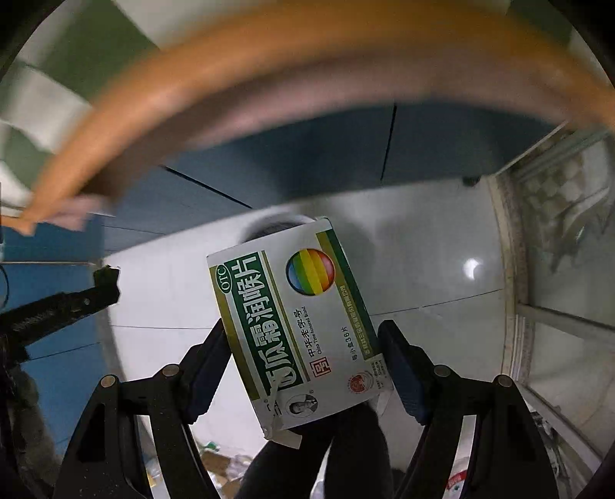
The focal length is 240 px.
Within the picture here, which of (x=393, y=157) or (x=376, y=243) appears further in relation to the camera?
(x=376, y=243)

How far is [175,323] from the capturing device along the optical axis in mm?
750

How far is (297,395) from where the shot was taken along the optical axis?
3.90 inches

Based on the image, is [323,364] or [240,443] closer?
[323,364]

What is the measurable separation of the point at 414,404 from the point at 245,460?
1.023m

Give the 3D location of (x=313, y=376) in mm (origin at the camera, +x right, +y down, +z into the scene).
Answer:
(3, 54, 102)

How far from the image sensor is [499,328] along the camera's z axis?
51.3cm

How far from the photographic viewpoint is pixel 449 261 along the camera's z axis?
0.556 meters

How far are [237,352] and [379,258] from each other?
546 millimetres

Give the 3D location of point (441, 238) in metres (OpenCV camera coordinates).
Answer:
(0.359, -0.063, 0.561)

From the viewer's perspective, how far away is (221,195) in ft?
1.540

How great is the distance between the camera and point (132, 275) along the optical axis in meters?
0.810

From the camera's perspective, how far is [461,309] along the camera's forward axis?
545mm

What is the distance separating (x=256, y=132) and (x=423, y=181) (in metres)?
0.493

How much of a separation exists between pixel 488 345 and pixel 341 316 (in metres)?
0.700

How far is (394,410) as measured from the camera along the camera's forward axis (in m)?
0.567

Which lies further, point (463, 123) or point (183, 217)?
point (183, 217)

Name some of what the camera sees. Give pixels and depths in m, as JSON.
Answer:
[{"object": "medicine box", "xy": [298, 326], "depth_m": 0.108}]
